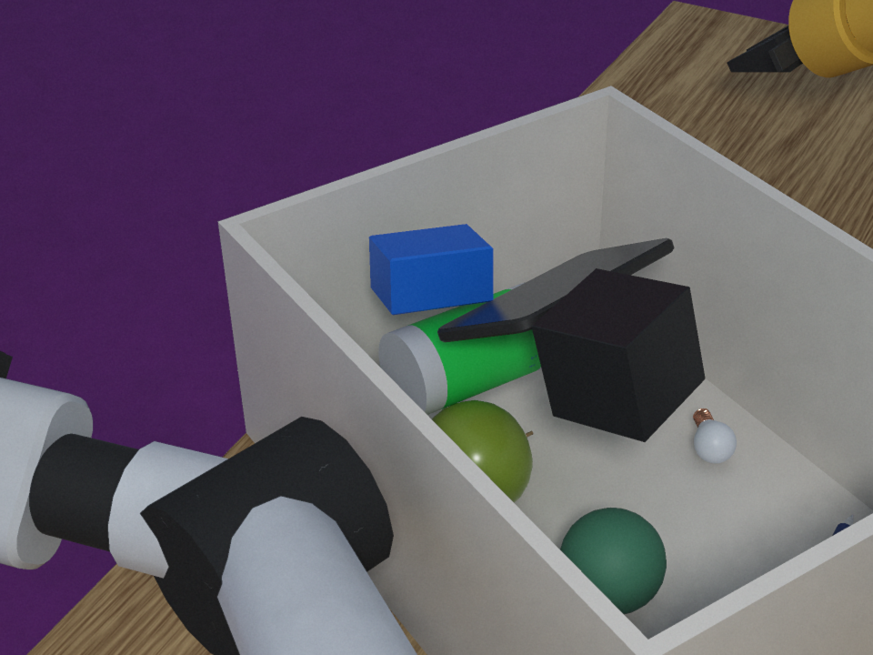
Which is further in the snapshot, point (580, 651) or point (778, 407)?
point (778, 407)

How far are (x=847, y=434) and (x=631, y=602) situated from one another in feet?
0.63

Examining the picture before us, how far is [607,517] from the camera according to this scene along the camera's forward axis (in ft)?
2.62

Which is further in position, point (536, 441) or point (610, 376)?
point (536, 441)

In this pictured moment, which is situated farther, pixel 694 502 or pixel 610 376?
pixel 694 502

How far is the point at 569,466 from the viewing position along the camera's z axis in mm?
918

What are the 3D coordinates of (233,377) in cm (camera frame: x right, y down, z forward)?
(-35.0, 8.5, 244.0)

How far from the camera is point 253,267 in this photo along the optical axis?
2.707 feet

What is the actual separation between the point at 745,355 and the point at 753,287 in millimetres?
55

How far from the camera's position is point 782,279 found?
87.8 centimetres

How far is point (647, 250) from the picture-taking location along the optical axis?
85.9 centimetres

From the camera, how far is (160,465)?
2.305 feet

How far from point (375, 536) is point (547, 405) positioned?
29.3 cm

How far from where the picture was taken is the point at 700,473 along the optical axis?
91.1cm

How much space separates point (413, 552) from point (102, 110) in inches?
103.03

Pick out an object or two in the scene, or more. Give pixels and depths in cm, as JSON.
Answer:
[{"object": "phone", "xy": [549, 291], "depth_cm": 82.9}]

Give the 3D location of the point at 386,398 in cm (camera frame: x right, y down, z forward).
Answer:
(-2.5, 3.6, 72.0)

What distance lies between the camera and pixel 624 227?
100.7 cm
